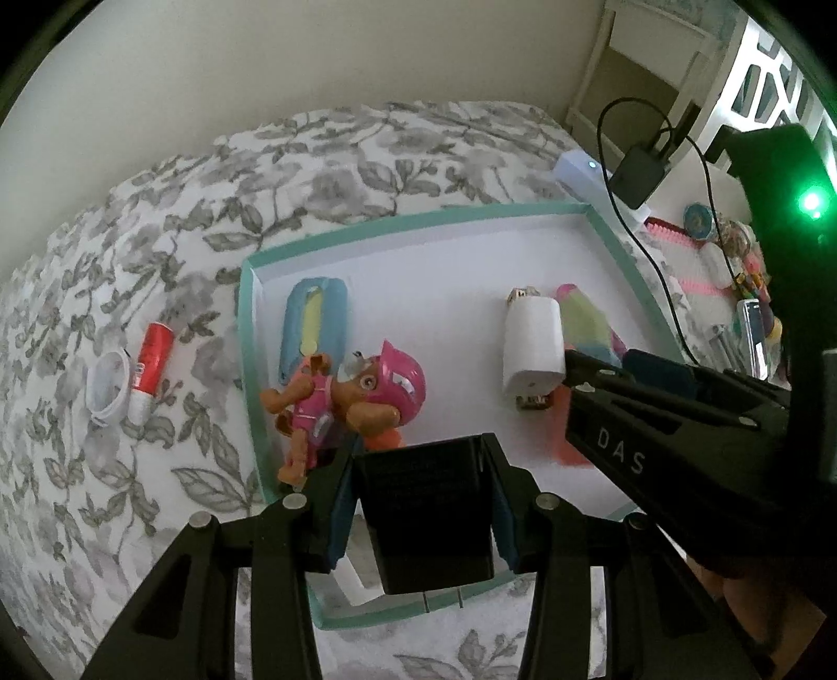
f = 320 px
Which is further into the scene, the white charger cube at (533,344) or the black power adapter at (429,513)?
white charger cube
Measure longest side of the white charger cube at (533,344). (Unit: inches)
2.1
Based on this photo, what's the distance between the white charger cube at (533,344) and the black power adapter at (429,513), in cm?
9.3
